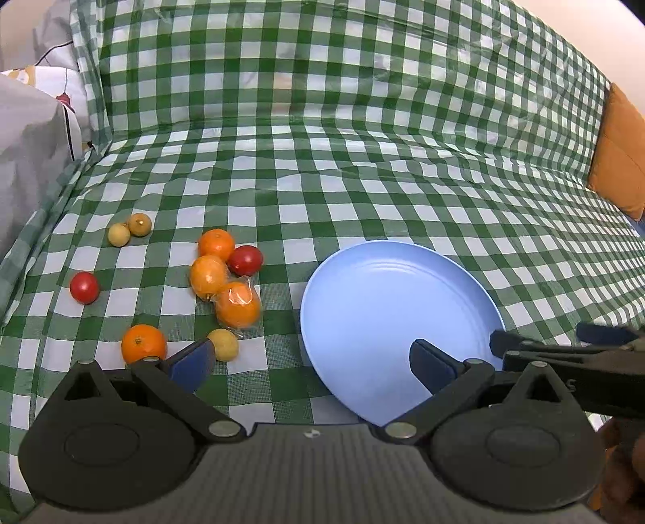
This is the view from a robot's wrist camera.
The distance between the lens and the red tomato located at 246,260 is 27.7cm.
From where the picture was taken, the green-checked cloth located at 322,161 is about 44.0cm away.
Of point 157,300 and point 150,205, nearest the camera position is point 157,300.
A string stretched from the green-checked cloth located at 322,161 to point 168,171 would measure 23.1cm.
The depth of the lowest located at 237,310 is 22.7cm.
The camera is separated from point 239,446 by 5.3cm.
